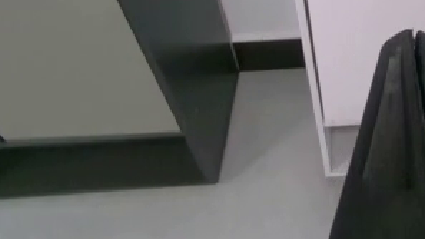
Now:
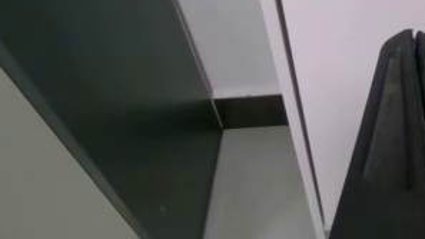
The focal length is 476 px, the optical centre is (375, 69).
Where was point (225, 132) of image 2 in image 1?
[241, 74]
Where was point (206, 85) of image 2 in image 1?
[227, 29]
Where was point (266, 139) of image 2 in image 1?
[276, 78]
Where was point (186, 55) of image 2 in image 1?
[212, 0]
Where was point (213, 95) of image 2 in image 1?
[232, 38]
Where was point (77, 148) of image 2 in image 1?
[145, 41]
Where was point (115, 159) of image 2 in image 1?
[166, 60]
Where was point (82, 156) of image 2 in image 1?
[147, 48]
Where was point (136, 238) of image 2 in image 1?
[178, 129]
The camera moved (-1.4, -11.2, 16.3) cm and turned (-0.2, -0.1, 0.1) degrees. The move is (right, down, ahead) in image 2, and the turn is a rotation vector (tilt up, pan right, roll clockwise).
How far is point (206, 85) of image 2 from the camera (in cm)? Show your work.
Same point in image 1: (227, 29)
Lens distortion: small
With the camera's turn undone = (227, 29) rotated by (0.2, 0.1, -0.1) degrees = (228, 28)
Disparity in y = 28 − 85 = -57 px
Pixels from centre = 28 − 69 = -41 px
Depth = (focal length × move down − pixels from centre × move ahead) ÷ disparity = (476 × (-11.2) − (-41) × 16.3) ÷ (-57) = (-5331.2 − (-668.3)) ÷ (-57) = -4662.9 ÷ (-57) = 81.8 cm
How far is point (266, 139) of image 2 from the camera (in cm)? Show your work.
Same point in image 1: (276, 78)
Lens distortion: small
With the camera's turn undone = (276, 78) rotated by (0.2, 0.1, -0.1) degrees = (277, 77)
Disparity in y = 77 − 139 = -62 px
Pixels from centre = 77 − 69 = 8 px
Depth = (focal length × move down − pixels from centre × move ahead) ÷ disparity = (476 × (-11.2) − 8 × 16.3) ÷ (-62) = (-5331.2 − 130.4) ÷ (-62) = -5461.6 ÷ (-62) = 88.1 cm
